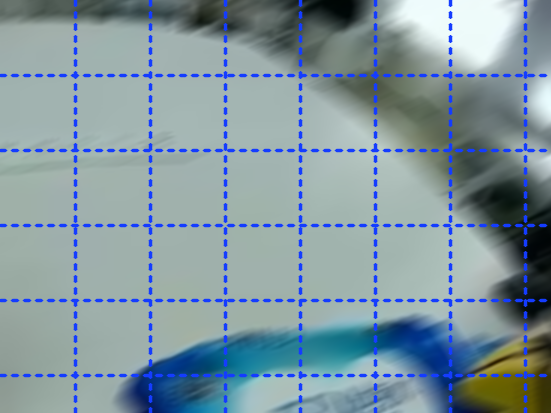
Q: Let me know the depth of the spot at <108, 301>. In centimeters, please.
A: Approx. 25.3 cm.
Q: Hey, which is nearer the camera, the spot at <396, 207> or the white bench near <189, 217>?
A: The white bench near <189, 217>.
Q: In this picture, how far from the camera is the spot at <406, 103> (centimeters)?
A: Approx. 444.9 cm.
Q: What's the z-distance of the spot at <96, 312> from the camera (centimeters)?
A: Approx. 24.2 cm.
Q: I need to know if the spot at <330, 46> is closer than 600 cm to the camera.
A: Yep.
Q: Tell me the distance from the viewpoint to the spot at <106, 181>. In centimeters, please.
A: Approx. 35.3 cm.
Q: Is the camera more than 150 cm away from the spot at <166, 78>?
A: Nope.
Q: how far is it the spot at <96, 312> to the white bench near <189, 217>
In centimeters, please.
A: Approx. 13.2 cm.
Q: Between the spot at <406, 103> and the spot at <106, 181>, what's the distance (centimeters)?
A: Approx. 454.8 cm.
